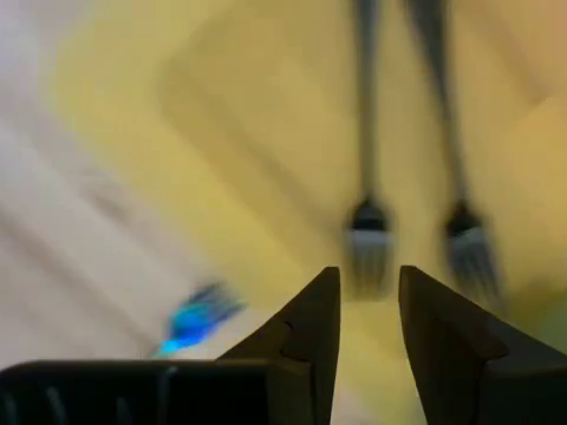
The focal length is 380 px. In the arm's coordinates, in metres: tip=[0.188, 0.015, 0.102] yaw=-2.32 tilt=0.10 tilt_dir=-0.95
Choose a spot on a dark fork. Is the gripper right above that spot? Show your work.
Dark fork: pixel (467, 243)
Where the gripper would land: (352, 194)
Offset right in the picture ≈ 0.069 m
Offset up in the picture ≈ -0.030 m
Picture right, in the arm's axes = (cos(yaw), sin(yaw)) = (cos(-2.32), sin(-2.32)) = (-0.681, -0.732)
Picture up, in the arm's axes = (-sin(yaw), cos(yaw)) = (0.732, -0.681)
Move = offset right · picture right + offset up · picture up = 0.069 · (-0.681, -0.732) + (-0.030) · (0.732, -0.681) = (-0.069, -0.030) m
New position = tip + move = (0.188, 0.015) + (-0.069, -0.030) = (0.119, -0.015) m
Distance to move = √((-0.069)² + (-0.030)²) = 0.075 m
Lined up (within 0.02 m)? 0.075 ≥ 0.02, so no
